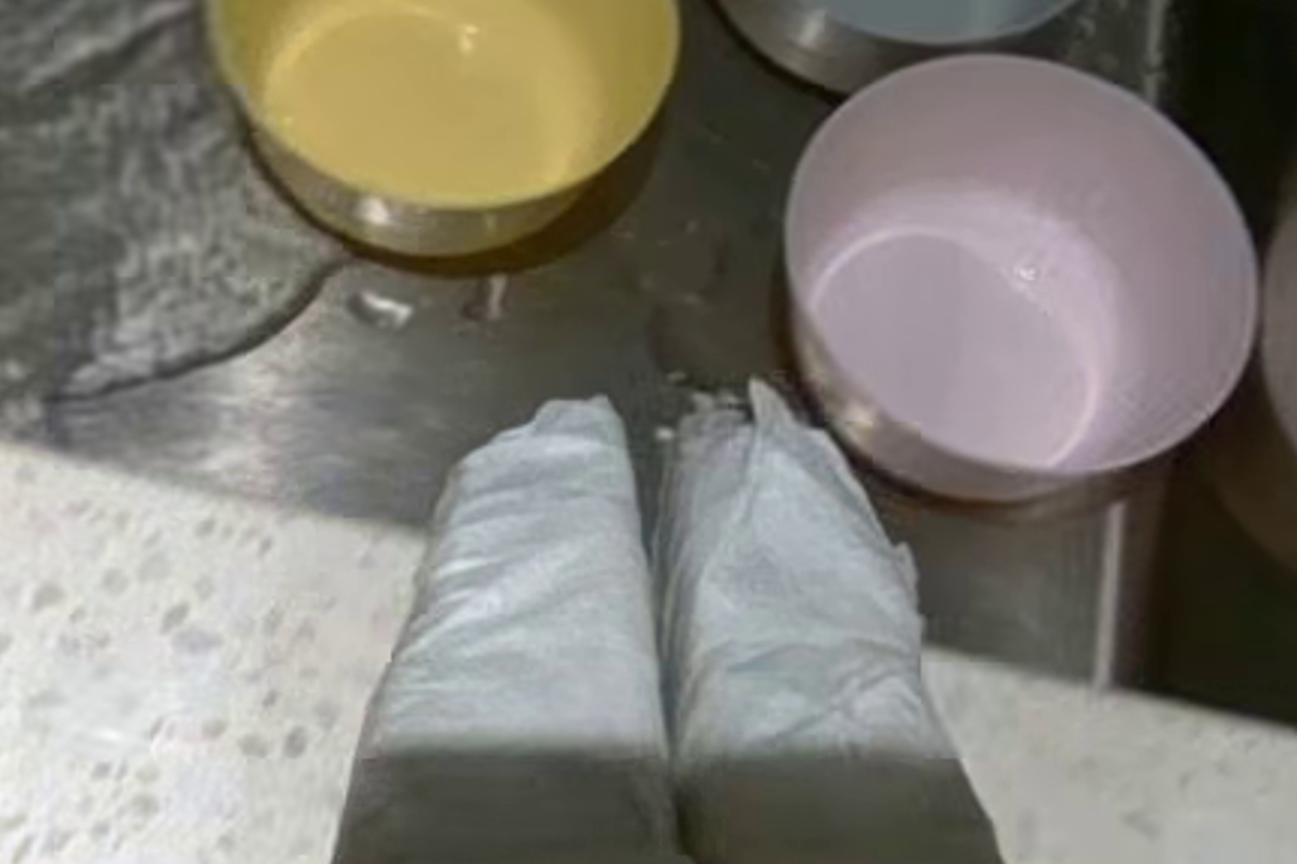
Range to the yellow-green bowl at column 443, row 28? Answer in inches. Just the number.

19.4

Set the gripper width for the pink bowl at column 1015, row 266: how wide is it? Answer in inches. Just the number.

4.1

